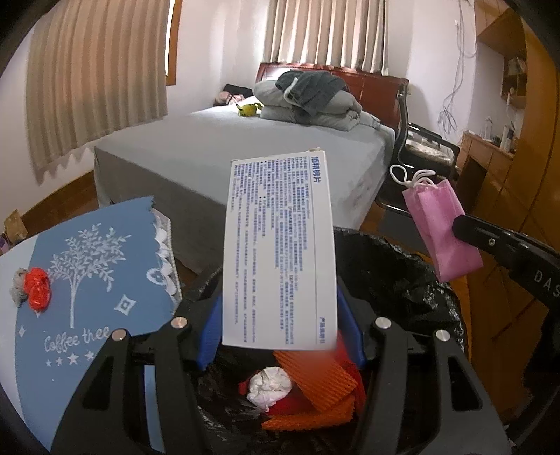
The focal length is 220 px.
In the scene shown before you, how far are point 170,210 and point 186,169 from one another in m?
0.161

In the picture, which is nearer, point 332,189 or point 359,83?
point 332,189

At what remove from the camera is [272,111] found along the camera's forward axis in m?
1.398

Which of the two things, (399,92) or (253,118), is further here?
(253,118)

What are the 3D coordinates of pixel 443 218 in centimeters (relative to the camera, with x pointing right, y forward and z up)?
(12.0, 12.7, 0.8)

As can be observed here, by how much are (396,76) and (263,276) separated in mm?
2438

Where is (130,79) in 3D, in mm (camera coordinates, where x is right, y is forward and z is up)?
(-1421, 1239, 1397)

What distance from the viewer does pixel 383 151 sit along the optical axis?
48.08 inches

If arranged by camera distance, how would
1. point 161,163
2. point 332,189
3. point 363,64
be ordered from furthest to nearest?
point 363,64 > point 161,163 > point 332,189

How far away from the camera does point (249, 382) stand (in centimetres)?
23.8

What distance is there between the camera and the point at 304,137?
98.3 cm

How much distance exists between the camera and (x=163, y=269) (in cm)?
26.2

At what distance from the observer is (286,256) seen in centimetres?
9.5

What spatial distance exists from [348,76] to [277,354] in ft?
7.907

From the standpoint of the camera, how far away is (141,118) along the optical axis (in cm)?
159.9

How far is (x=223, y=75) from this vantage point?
2.301 metres

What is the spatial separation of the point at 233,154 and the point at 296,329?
2.349 ft

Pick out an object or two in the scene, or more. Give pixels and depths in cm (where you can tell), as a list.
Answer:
- red wad (37, 292)
- black-lined trash bin (413, 265): 25.6 cm
- crumpled white tissue (270, 384): 22.5 cm
- blue tabletop (87, 350)
- grey wad (17, 290)
- white box (280, 252): 9.6 cm
